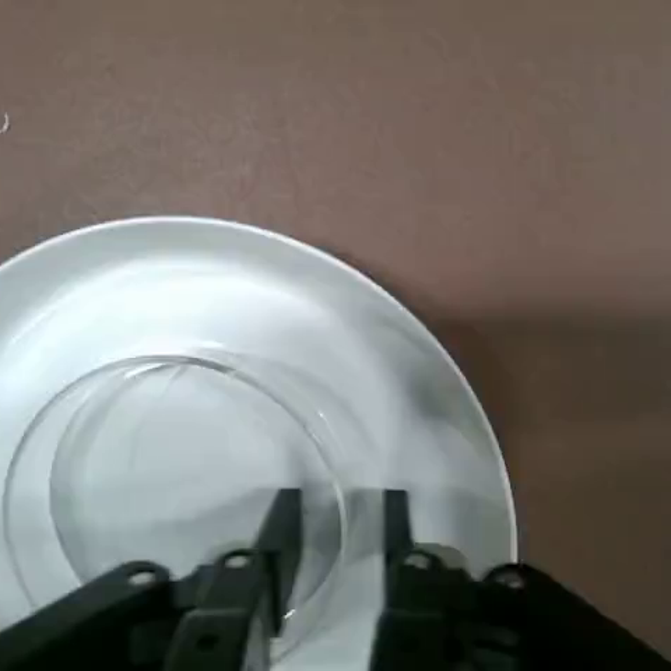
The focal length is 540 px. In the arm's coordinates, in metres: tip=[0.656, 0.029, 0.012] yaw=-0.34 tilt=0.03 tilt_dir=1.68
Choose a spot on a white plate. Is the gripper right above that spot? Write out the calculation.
White plate: at (154, 285)
Where the gripper would land: (346, 508)
Offset right in the picture ~ -0.053 m
Offset up in the picture ~ 0.067 m
Picture right, in the arm's axes = (cos(yaw), sin(yaw)) = (cos(-0.34), sin(-0.34)) = (0.943, -0.333)
Picture up, in the arm's axes = (-sin(yaw), cos(yaw)) = (0.333, 0.943)
Move = offset right * picture right + offset up * picture up = -0.053 * (0.943, -0.333) + 0.067 * (0.333, 0.943) = (-0.028, 0.081) m
New position = tip + move = (0.656, 0.029) + (-0.028, 0.081) = (0.628, 0.110) m
Distance to move = sqrt((-0.028)**2 + 0.081**2) = 0.086 m
Lined up (within 0.02 m)? 0.086 >= 0.02, so no
